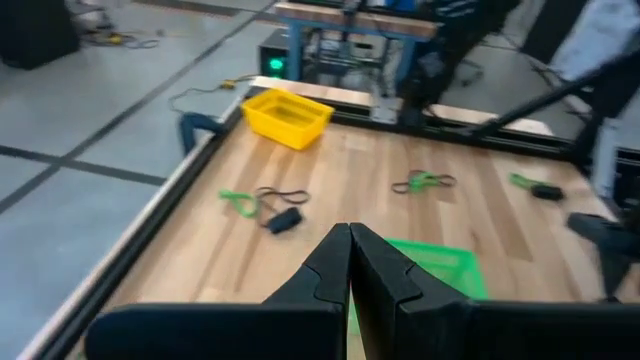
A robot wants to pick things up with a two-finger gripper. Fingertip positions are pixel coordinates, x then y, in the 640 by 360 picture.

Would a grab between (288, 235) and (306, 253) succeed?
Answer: No

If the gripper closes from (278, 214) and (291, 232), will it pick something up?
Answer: Yes

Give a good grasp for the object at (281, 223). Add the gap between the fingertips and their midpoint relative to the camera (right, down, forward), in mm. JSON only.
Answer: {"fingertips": [[275, 208], [292, 239]], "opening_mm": 66, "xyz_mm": [-56, 60, 480]}

